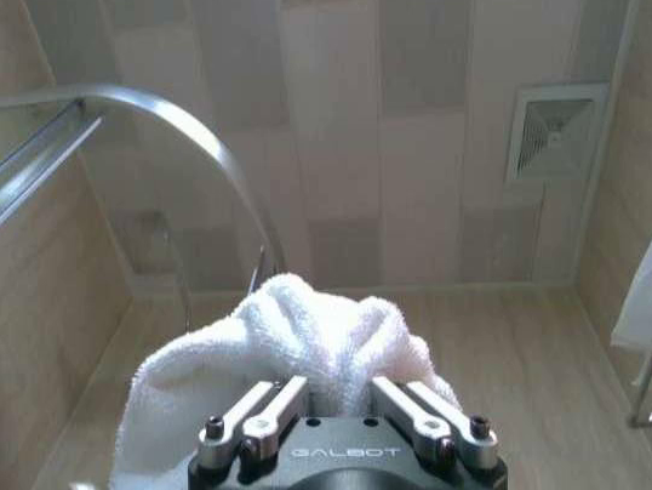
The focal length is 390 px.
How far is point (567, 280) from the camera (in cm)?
166.1
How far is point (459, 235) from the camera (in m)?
1.628
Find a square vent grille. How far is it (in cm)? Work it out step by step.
Position in the image: (558, 119)
Edge pixels: (513, 128), (596, 137)
Apparent span = √((596 − 513)² + (137 − 128)²) = 83 px
Actual span ≈ 28.8 cm
Depth = focal length × actual span ÷ apparent span = 390 × 28.8 ÷ 83 = 135.3 cm
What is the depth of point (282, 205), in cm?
165.0
